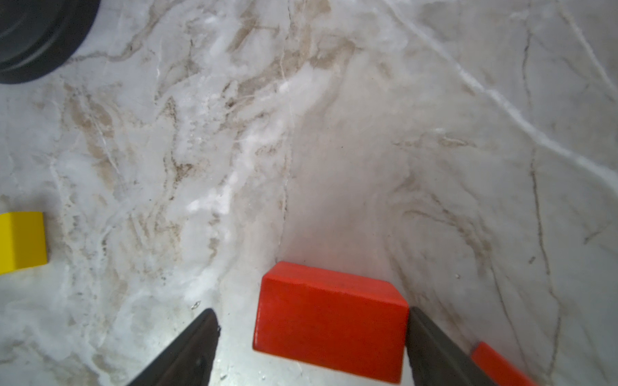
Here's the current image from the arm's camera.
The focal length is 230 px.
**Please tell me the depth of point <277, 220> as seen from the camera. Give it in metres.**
~0.13 m

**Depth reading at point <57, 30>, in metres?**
~0.14 m

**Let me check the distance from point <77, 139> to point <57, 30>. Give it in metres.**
~0.06 m

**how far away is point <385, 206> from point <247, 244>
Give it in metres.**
~0.08 m

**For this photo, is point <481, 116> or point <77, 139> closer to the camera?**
Point <481, 116>

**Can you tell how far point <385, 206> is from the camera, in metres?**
~0.12 m

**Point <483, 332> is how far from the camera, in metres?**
~0.11 m

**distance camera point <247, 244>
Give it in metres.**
~0.13 m

